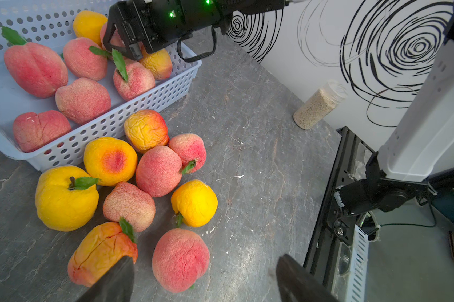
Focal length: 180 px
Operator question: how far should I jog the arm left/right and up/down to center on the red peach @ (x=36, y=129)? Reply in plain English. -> That's 0.219 m to the left and 0.018 m up.
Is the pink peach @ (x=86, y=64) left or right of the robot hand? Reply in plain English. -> That's left.
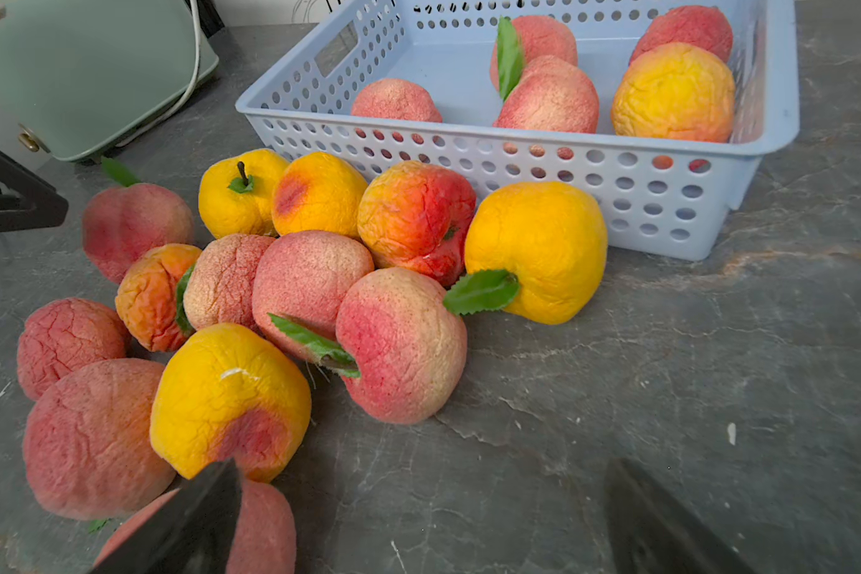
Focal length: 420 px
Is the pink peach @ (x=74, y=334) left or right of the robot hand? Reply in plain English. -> That's left.
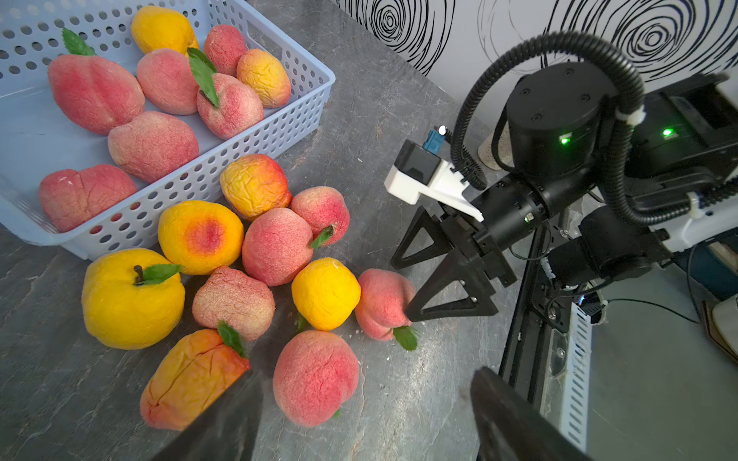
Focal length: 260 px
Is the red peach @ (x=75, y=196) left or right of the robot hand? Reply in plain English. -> That's left.
